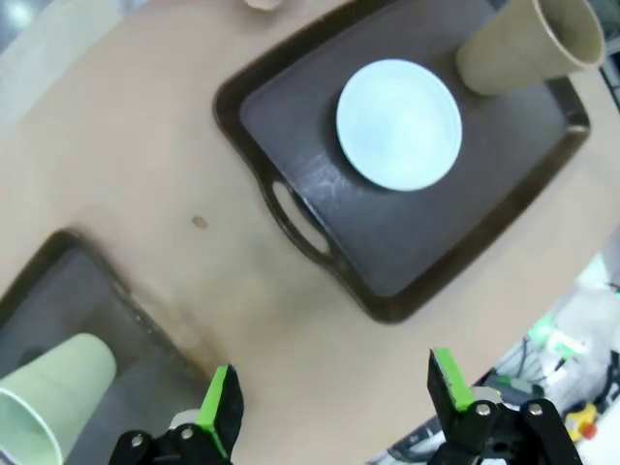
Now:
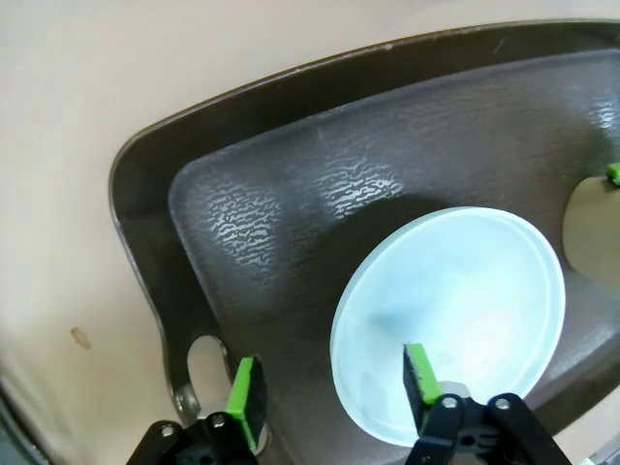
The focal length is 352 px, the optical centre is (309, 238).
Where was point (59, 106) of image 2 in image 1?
[160, 95]
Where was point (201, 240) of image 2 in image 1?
[262, 134]
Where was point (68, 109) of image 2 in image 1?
[167, 95]
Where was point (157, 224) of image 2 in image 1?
[239, 130]
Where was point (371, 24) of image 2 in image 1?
[310, 15]
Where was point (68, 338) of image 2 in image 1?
[190, 227]
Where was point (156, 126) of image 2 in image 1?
[231, 79]
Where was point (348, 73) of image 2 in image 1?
[307, 38]
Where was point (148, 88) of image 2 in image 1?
[213, 73]
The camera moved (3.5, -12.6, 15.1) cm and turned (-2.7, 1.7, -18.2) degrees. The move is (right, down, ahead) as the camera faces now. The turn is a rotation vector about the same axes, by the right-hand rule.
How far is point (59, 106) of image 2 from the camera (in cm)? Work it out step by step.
Same point in image 1: (160, 95)
Lens distortion: too large to triangulate
Depth ≈ 15.1 cm
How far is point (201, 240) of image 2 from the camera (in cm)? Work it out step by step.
Same point in image 1: (262, 134)
Lens distortion: small
With the camera's turn undone = (262, 134) rotated by (2.7, -1.7, 18.2) degrees = (289, 104)
Disparity in y = 104 − 240 = -136 px
Pixels from centre = 104 − 238 = -134 px
Depth = (focal length × move down − pixels from centre × move ahead) ÷ disparity = (352 × (-12.6) − (-134) × 15.1) ÷ (-136) = (-4435.2 − (-2023.4)) ÷ (-136) = -2411.8 ÷ (-136) = 17.7 cm
